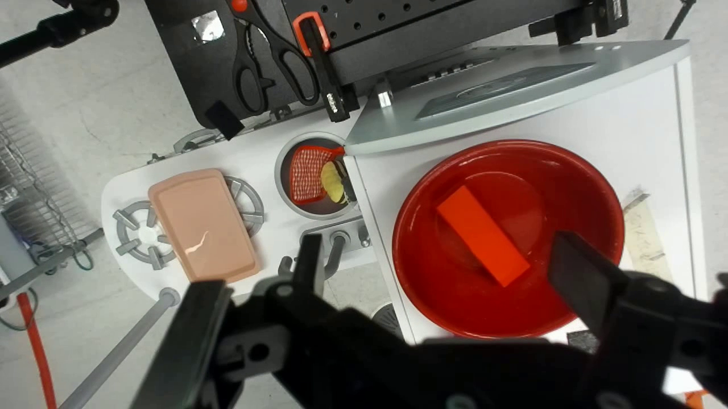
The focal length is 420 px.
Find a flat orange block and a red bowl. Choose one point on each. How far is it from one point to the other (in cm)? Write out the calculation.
Flat orange block: at (483, 236), depth ≈ 32.9 cm
Red bowl: at (546, 307), depth ≈ 32.7 cm
Difference across the image ≈ 7.4 cm
Depth difference = 32.9 - 32.7 = 0.2 cm
Straight-line distance = √(difference across the image² + depth difference²) = √(7.4² + 0.2²) = 7.4 cm
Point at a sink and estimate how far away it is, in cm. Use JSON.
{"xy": [282, 170], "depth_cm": 74.5}
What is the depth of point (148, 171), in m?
0.775
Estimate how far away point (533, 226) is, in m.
0.343
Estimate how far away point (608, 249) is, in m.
0.297
